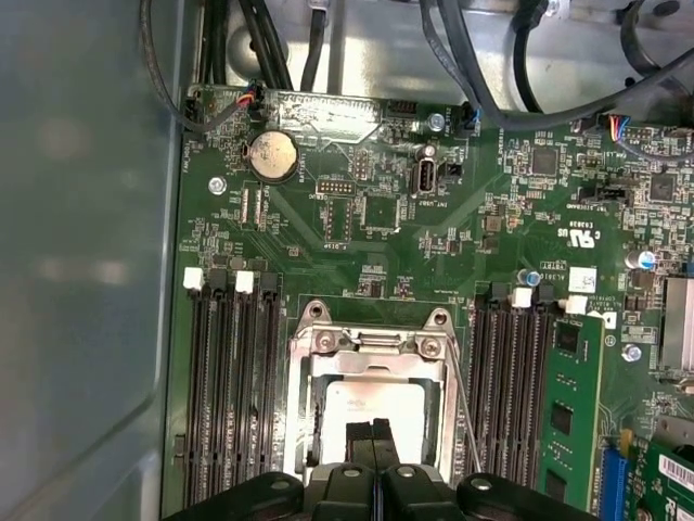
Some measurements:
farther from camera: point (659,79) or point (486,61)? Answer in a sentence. I'd go with point (486,61).
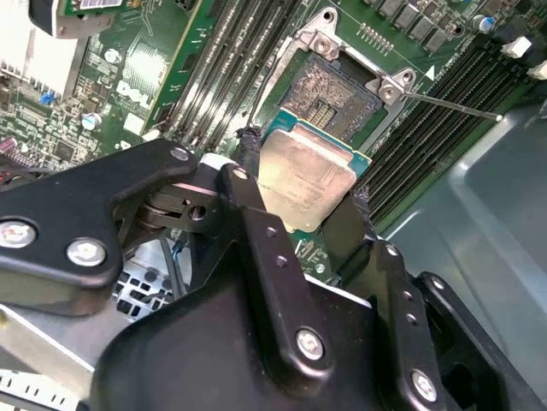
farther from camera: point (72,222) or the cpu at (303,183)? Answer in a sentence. I'd go with the cpu at (303,183).
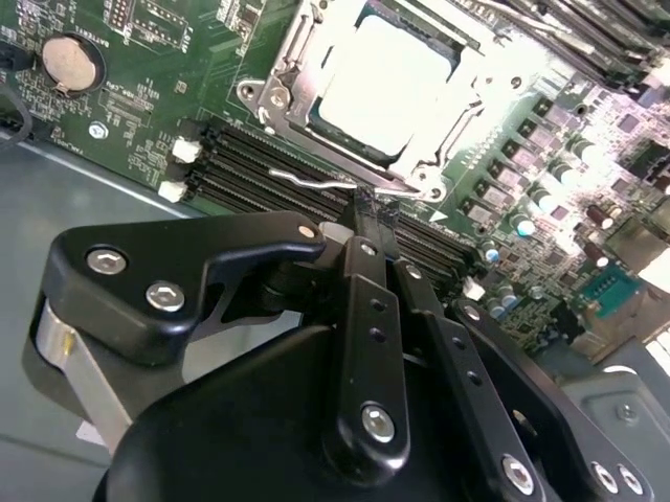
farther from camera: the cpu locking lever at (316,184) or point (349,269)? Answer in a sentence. I'd go with the cpu locking lever at (316,184).
